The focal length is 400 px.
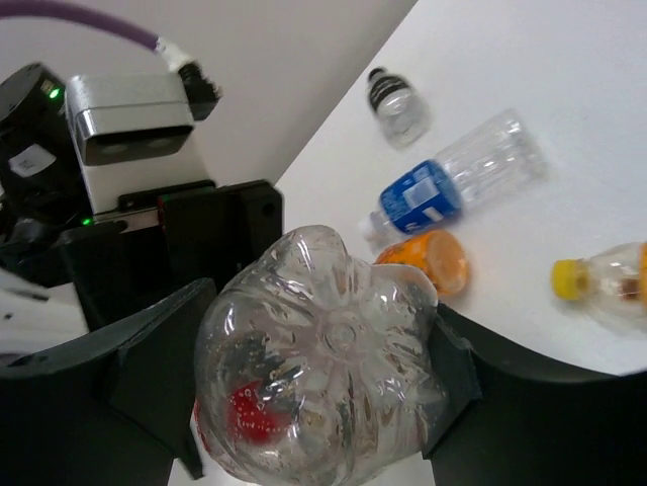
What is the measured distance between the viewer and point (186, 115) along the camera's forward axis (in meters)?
0.176

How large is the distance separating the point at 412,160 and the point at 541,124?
0.524 ft

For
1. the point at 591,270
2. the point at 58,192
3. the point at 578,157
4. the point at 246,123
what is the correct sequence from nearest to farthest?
the point at 58,192 → the point at 591,270 → the point at 578,157 → the point at 246,123

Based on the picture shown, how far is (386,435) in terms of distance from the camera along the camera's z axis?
0.350ft

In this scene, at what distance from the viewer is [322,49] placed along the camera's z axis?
66.7 centimetres

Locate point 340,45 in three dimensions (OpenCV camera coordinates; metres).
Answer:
(0.028, -0.348, 0.672)

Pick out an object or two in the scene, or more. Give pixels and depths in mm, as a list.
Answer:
- bottle (324, 375): 109 mm

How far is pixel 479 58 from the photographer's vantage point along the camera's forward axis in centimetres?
51.5

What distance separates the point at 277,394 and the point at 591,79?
1.499 ft

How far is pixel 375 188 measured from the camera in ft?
1.841

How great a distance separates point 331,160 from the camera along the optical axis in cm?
66.4

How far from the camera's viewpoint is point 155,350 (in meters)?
0.098

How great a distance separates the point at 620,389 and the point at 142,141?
7.24 inches

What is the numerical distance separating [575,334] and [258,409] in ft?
1.030

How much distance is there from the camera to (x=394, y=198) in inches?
17.31

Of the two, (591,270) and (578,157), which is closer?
(591,270)

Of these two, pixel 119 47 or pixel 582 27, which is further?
pixel 119 47

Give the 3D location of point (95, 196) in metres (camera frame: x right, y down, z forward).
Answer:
(-0.111, -0.025, 0.192)
